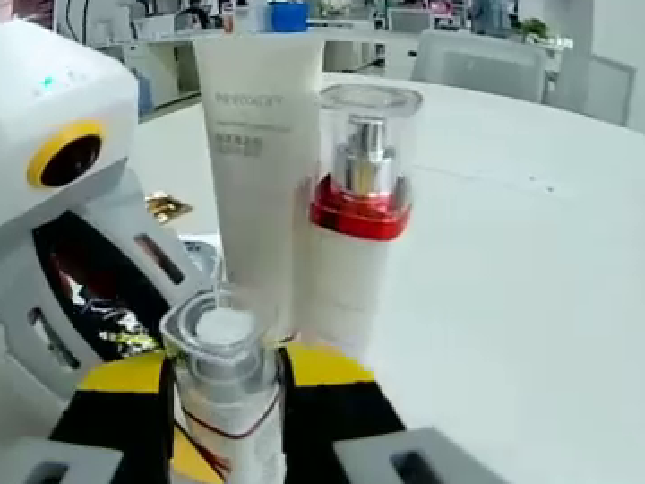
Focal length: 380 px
The segment joining the white tube @ (257, 158) and the spot at pixel (224, 70) has a length of 39 millimetres.
In camera coordinates, the white tube @ (257, 158) has a depth of 151 millimetres.
From the viewpoint of this photo, the spot at pixel (126, 176) is 142 millimetres away.
distance from the red-collared pump bottle @ (361, 201) to the spot at pixel (76, 0) is roughly 4642 millimetres
Of the red-collared pump bottle @ (361, 201) and the spot at pixel (76, 0), the one in front from the camera's view is the red-collared pump bottle @ (361, 201).
By my estimate, the spot at pixel (515, 293) is 284 millimetres from the camera.
The distance from the spot at pixel (421, 339) to the spot at pixel (49, 224) is 229 millimetres.
Of the two, the spot at pixel (421, 339) and the spot at pixel (49, 224), the farther is the spot at pixel (421, 339).
